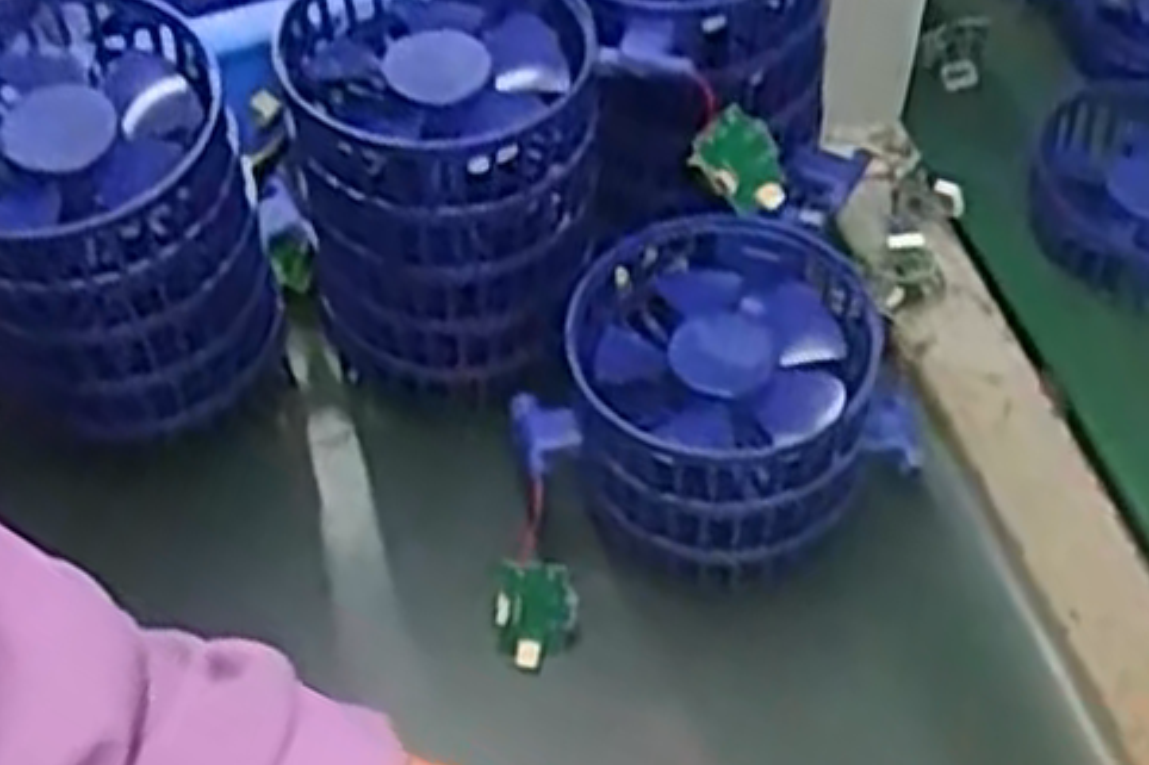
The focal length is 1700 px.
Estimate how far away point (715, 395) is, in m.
0.486
